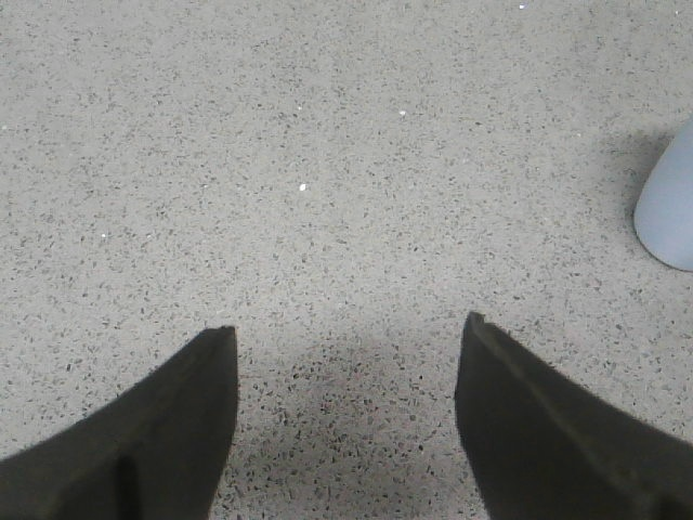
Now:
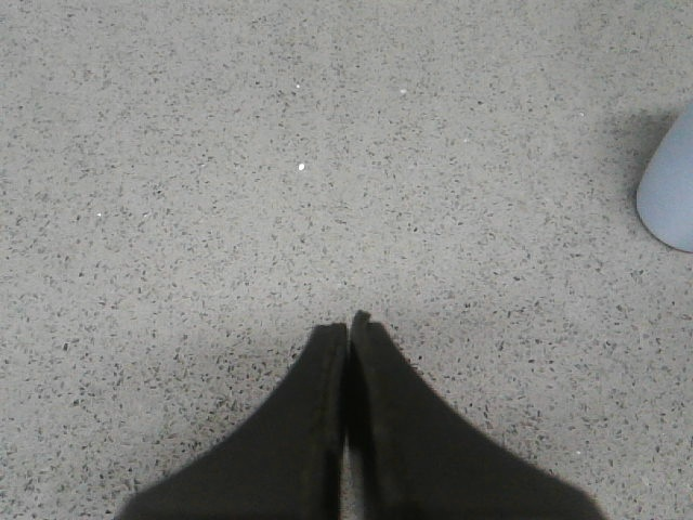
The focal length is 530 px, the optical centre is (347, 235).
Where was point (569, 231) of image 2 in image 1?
[567, 250]
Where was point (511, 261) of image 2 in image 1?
[511, 280]
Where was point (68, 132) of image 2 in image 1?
[73, 154]
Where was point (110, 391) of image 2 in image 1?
hidden
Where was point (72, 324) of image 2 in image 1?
[75, 345]
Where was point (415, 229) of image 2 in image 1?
[415, 248]
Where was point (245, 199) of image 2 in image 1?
[247, 220]
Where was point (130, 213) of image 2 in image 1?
[133, 234]
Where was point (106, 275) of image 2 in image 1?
[109, 296]
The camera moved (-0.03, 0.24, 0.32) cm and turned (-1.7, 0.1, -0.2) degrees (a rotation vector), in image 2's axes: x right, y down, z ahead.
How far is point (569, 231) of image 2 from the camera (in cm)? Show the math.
Same point in image 1: (567, 250)
Lens distortion: small
With the camera's turn undone = (567, 250) rotated by (1.7, -0.1, 0.2) degrees = (566, 235)
Shift in y = 235 - 231 = 4 px, too small to triangulate
Depth by eye ~ 29.7 cm
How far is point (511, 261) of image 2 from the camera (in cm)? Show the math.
Same point in image 1: (511, 280)
Lens distortion: small
With the camera's turn undone = (511, 280) rotated by (1.7, -0.1, 0.2) degrees = (510, 265)
Shift in y = 265 - 261 = 4 px, too small to triangulate
Depth by eye ~ 28.8 cm
